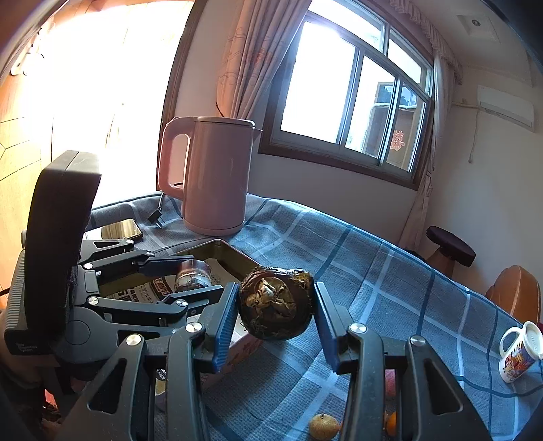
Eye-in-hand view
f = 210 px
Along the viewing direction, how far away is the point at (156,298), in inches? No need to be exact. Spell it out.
Nine inches.
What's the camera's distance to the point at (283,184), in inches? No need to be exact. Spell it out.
Forty-nine inches.
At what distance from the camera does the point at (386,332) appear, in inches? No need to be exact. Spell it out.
Ten inches.
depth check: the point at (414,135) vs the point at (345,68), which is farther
The point at (414,135).
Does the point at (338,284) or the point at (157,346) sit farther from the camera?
The point at (338,284).
